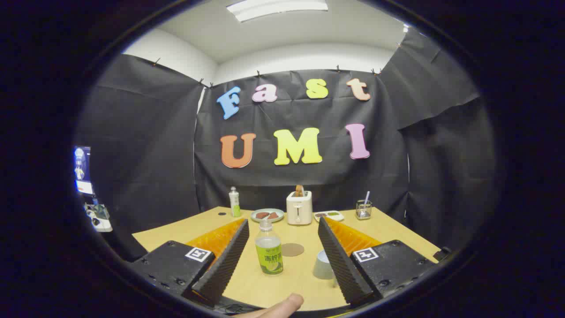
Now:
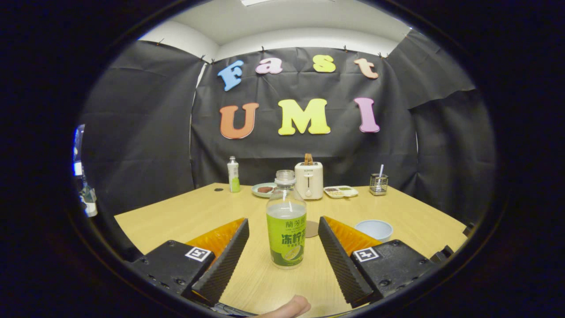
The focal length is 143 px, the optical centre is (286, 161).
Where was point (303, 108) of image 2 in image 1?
[296, 139]
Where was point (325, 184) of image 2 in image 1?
[314, 211]
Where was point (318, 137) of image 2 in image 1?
[311, 165]
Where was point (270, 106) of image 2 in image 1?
[266, 137]
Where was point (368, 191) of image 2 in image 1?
[354, 215]
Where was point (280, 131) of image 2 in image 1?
[275, 162]
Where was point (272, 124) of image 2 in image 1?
[268, 154]
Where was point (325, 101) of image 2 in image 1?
[317, 130]
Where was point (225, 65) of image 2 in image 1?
[223, 91]
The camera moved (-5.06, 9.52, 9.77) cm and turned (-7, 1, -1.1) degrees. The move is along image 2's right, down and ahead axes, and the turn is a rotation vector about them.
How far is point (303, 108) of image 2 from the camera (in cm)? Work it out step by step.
Match in image 1: (296, 139)
Lens distortion: too large to triangulate
Estimated depth ≈ 88.0 cm
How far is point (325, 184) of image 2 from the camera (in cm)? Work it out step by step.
Match in image 1: (314, 211)
Lens distortion: too large to triangulate
Estimated depth ≈ 87.1 cm
